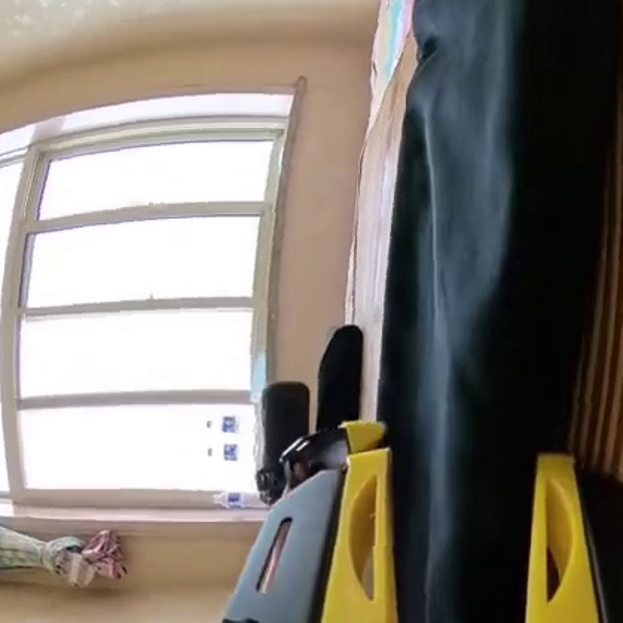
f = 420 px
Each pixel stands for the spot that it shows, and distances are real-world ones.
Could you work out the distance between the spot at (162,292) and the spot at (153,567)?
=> approximately 111.0 cm
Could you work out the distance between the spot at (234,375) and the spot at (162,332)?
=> approximately 36.4 cm
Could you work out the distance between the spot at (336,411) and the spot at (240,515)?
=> approximately 97.6 cm
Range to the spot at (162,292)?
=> approximately 179.8 cm
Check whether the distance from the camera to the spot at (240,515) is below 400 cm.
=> yes
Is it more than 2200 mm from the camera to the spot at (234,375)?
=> no
